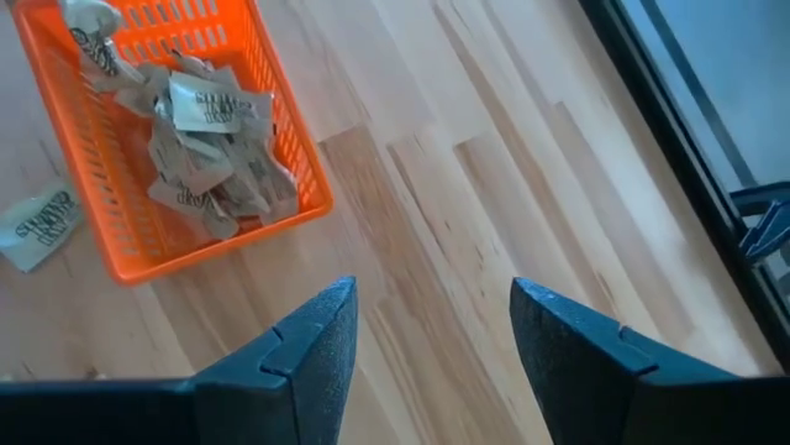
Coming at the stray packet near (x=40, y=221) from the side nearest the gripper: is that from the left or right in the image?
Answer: Right.
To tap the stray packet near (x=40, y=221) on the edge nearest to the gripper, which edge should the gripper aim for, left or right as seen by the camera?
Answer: Right.
